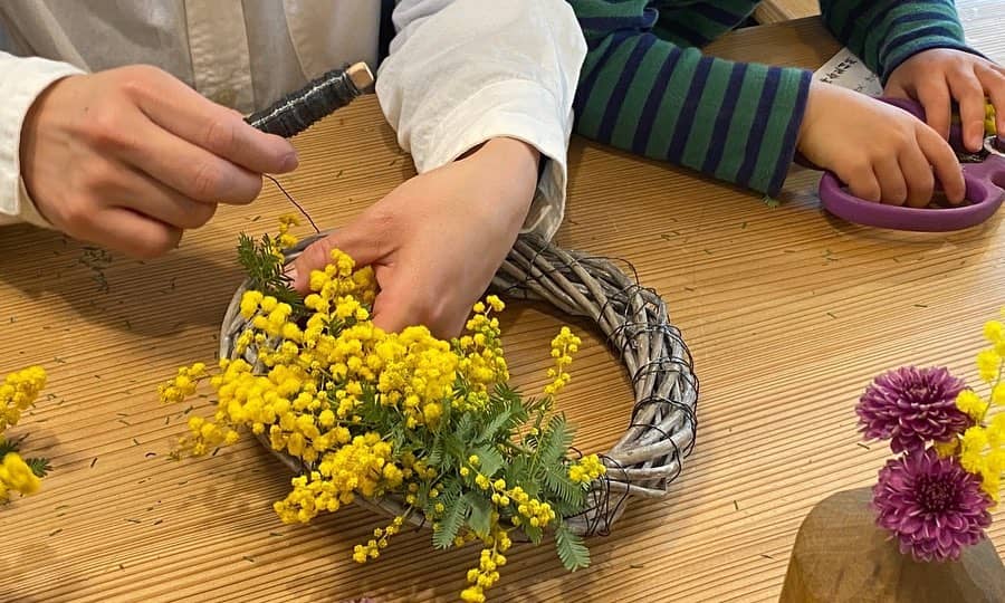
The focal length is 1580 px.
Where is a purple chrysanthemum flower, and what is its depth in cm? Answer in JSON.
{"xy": [930, 505], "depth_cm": 53.0}
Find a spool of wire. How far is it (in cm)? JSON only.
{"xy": [314, 101], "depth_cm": 73.3}
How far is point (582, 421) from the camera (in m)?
0.710
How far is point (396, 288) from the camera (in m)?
0.695
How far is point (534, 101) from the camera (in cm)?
79.4
